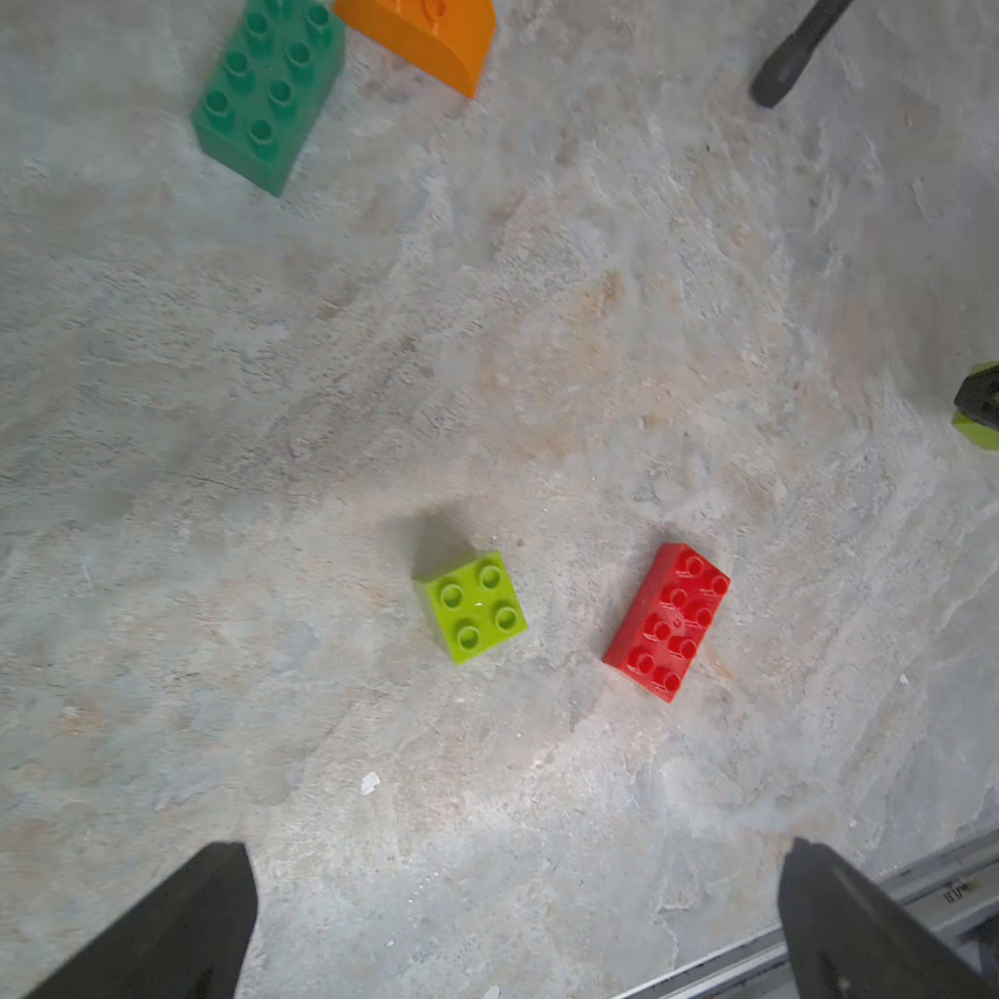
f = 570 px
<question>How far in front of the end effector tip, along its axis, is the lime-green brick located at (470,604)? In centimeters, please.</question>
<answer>11.9</answer>
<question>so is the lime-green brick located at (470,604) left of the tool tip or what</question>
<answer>Yep.</answer>
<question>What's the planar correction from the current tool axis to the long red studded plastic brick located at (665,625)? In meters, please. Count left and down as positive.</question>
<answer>[-0.065, 0.061]</answer>
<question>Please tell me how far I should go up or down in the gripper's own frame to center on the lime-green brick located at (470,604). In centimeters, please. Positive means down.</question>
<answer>2.9</answer>
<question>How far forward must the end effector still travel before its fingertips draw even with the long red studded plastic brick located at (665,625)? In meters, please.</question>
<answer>0.151</answer>
